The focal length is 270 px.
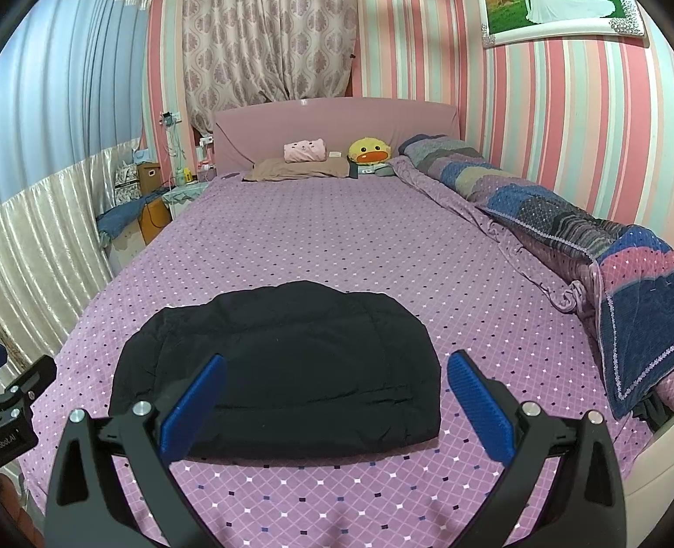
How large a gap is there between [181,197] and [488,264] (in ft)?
6.88

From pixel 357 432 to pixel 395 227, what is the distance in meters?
0.81

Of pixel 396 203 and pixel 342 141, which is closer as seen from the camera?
pixel 396 203

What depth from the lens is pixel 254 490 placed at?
0.27 metres

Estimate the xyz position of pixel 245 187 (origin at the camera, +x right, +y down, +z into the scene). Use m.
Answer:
(-0.560, -0.529, 1.527)

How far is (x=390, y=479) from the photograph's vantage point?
0.29m

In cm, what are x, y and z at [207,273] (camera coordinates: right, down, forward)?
(-39.6, -0.2, 76.0)

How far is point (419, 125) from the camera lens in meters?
1.80

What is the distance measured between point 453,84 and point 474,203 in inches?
58.91

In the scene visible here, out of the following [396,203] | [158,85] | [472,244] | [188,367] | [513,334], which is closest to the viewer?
[188,367]

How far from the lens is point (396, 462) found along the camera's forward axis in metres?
0.31

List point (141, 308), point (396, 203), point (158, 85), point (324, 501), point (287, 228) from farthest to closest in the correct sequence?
point (158, 85), point (396, 203), point (287, 228), point (141, 308), point (324, 501)

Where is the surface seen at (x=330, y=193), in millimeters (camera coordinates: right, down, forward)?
(-35, -420, 1362)

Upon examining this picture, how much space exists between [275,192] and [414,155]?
956 mm

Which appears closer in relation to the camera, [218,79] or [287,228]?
[287,228]

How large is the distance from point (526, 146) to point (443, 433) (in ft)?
5.08

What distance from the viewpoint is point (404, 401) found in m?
0.33

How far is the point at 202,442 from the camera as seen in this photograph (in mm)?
289

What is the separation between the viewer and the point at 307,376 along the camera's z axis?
34.5cm

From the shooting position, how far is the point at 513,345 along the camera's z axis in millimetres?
479

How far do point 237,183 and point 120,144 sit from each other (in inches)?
51.88

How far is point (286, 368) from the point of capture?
35.0 centimetres

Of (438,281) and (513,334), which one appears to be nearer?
(513,334)
